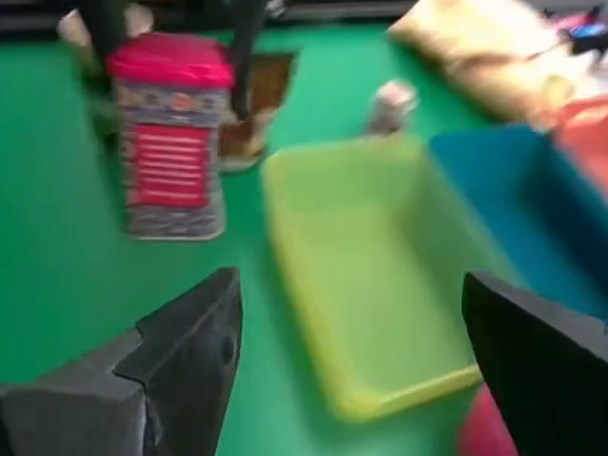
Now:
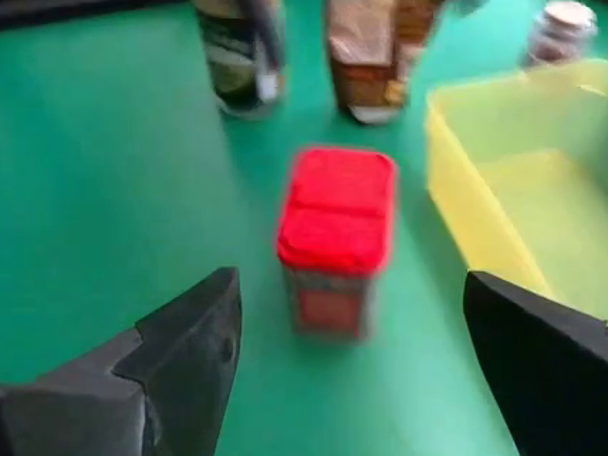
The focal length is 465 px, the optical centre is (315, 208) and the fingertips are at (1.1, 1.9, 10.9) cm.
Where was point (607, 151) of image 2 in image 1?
[414, 209]
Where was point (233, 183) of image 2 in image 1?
[111, 223]
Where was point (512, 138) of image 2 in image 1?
[343, 194]
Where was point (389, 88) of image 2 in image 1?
[247, 143]
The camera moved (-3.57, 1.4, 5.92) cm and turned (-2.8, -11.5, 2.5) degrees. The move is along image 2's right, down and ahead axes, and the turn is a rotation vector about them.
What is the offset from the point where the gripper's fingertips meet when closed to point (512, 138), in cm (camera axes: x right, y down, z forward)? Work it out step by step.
In image 1: (343, 194)
Lens distortion: small
With the camera's turn undone = (343, 194) rotated by (2.8, 11.5, -2.5) degrees = (438, 167)
Disparity in x = 438 − 512 = -74 px
Pixels from centre = 438 − 315 = 123 px
Depth = (focal length × move right − pixels from centre × move ahead) ÷ disparity = (465 × (-3.57) − 123 × 5.92) ÷ (-74) = (-1660.05 − 728.16) ÷ (-74) = -2388.21 ÷ (-74) = 32.3 cm
Right of the camera = (x − centre x) × depth ÷ focal length = (512 − 315) × 32.3 ÷ 465 = 13.7 cm
Down from the camera = (y − centre y) × depth ÷ focal length = (138 − 208) × 32.3 ÷ 465 = -4.9 cm
Offset = (right, down, depth) − fingertips = (13.7, -4.9, 32.3) − (1.1, 1.9, 10.9) = (12.6, -6.8, 21.4) cm
Between the fingers? no
